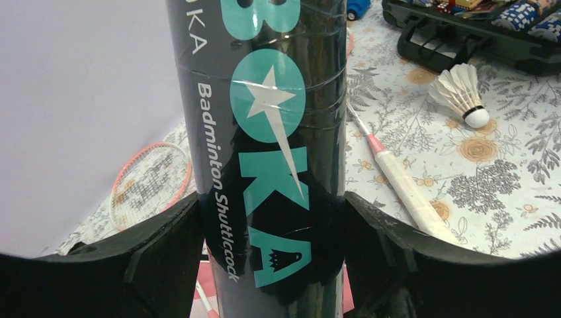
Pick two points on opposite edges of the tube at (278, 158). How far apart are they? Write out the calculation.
Physical span ~ 5.8 cm
Edge pixels: (192, 158), (343, 158)
Apparent span = 343 - 192 = 151 px
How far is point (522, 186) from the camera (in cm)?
32.4
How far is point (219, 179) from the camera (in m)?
0.10
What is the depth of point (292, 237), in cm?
10.6
